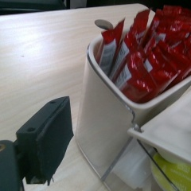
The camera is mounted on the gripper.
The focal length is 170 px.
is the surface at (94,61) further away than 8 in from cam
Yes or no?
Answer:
no
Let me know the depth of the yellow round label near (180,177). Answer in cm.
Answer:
12.8 cm
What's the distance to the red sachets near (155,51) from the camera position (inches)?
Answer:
4.6 in
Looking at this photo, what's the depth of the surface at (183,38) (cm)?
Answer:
15.5 cm
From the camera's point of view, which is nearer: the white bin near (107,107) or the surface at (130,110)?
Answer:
the surface at (130,110)
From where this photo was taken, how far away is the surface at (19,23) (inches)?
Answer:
14.6 in
